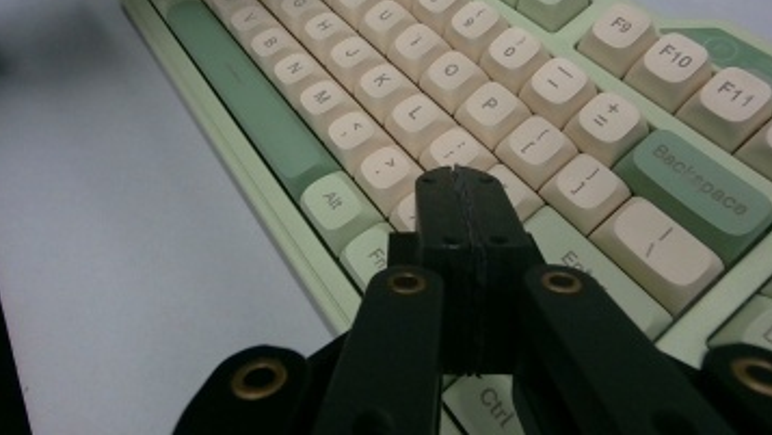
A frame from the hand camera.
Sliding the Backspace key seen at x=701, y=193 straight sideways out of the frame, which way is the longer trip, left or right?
left
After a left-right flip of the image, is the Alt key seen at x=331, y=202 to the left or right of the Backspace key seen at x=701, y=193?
right
